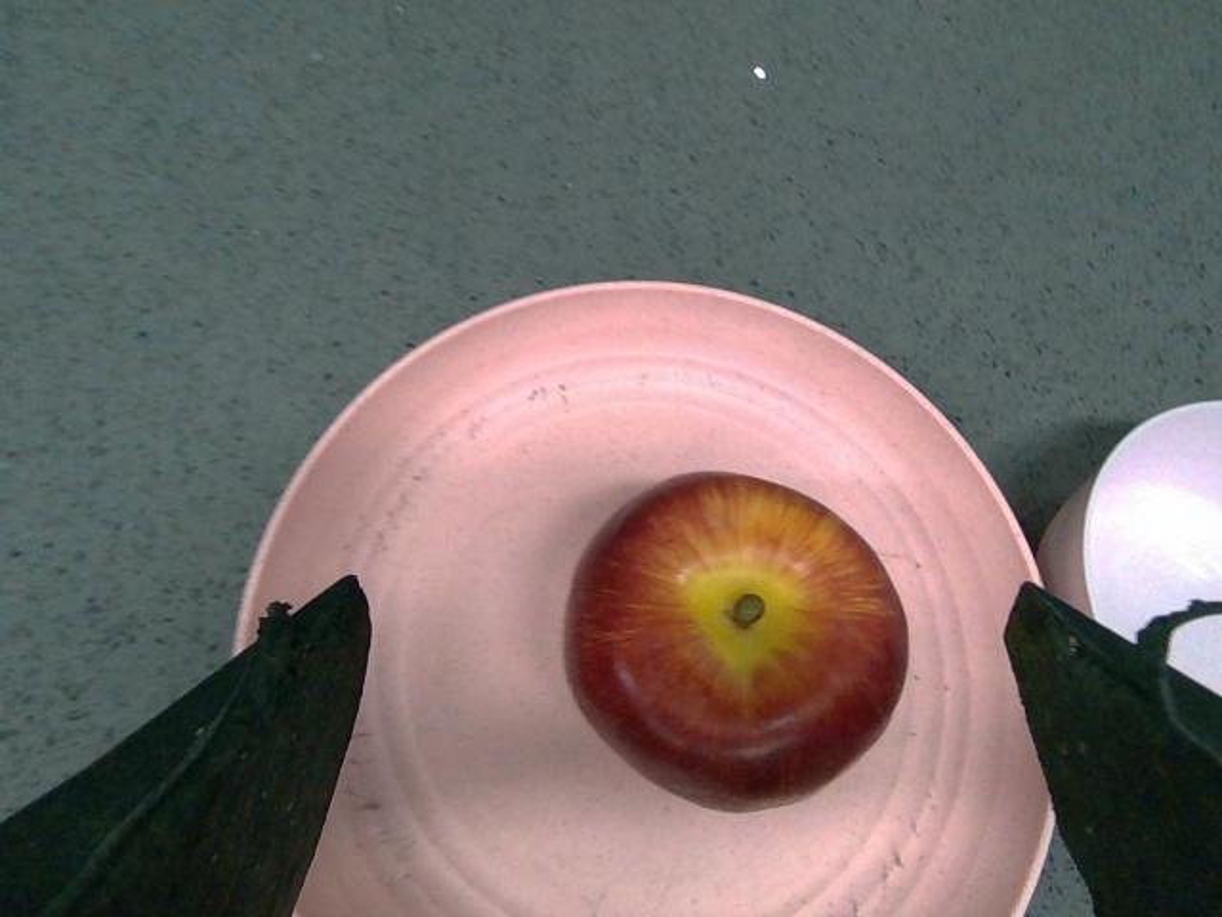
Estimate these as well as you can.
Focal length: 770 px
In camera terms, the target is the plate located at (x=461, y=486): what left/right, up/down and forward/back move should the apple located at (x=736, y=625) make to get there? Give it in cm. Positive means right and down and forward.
-7.4, -2.8, +7.6
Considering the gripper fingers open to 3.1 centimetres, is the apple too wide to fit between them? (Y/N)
Y
